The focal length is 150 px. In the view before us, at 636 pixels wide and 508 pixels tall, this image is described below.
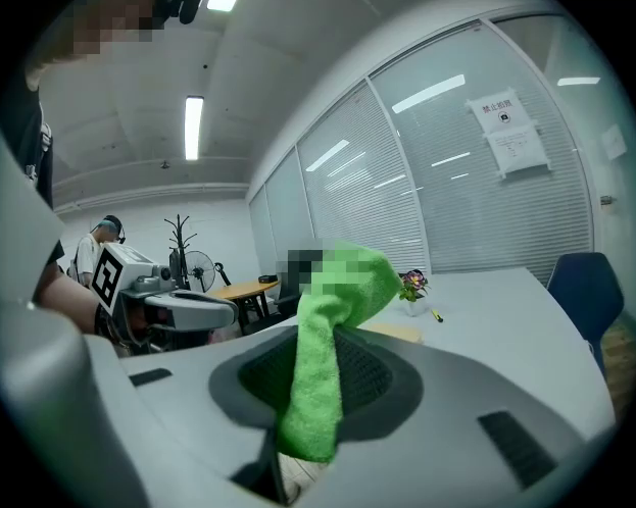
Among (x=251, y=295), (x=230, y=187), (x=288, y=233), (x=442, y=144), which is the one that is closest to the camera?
(x=442, y=144)

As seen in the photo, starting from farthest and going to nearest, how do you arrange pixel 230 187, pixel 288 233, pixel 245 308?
pixel 230 187, pixel 288 233, pixel 245 308

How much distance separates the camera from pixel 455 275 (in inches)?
27.57

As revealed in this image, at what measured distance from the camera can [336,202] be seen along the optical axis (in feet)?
4.521

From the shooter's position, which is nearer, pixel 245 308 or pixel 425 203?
pixel 425 203

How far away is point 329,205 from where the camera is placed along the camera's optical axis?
145.1 cm

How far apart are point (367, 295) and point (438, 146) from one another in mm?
1117

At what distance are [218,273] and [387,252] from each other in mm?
3225

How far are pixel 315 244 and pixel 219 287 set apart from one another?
2.493 m

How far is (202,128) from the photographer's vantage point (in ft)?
5.995

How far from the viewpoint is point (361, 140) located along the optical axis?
103.7 cm

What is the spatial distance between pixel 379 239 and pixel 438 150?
724 millimetres

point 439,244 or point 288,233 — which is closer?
point 439,244

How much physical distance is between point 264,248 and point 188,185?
1.963 meters

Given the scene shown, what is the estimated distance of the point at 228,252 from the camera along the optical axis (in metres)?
3.096

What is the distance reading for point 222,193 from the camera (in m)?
3.114

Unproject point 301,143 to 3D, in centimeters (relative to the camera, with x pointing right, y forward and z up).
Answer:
(-19.5, 158.7, 131.5)

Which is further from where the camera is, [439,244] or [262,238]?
[262,238]

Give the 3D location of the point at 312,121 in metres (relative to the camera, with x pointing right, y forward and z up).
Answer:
(-0.055, 1.316, 1.386)

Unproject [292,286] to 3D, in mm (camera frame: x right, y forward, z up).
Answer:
(-235, 1392, -297)

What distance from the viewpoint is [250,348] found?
0.067 metres

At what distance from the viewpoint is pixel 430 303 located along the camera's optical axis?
0.526 m

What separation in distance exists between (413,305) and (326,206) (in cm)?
123.4
